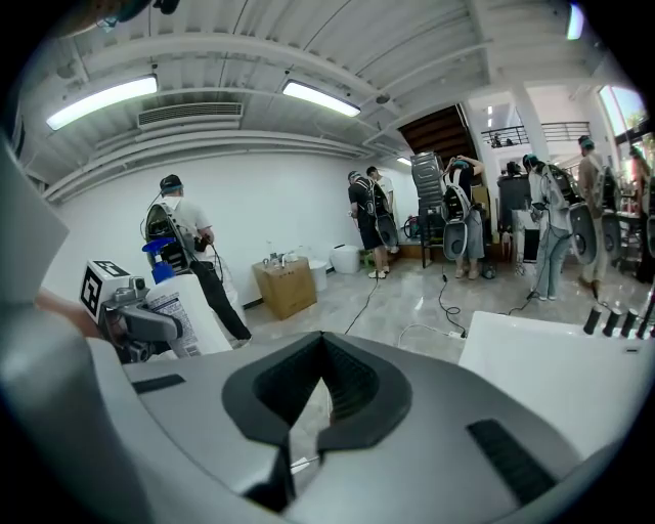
- Estimate the distance from the camera to the point at column 461, row 203. [meters] Just the number.
= 1.36
- What distance is there between the point at column 194, row 162 and the point at column 237, row 276, in meters? Just the number.
= 1.95
- What is the distance between the camera and the point at column 376, row 147, in meters? Just the number.
= 3.28
- From this vantage point, how far off is the point at column 194, row 162, in meters? Just the number.
= 1.74
- Which is at less depth: the point at column 436, row 139 or the point at column 342, row 325?
= point at column 342, row 325
- For this image, determine the depth of the point at column 256, row 244. [meters] Just the number.
= 2.43
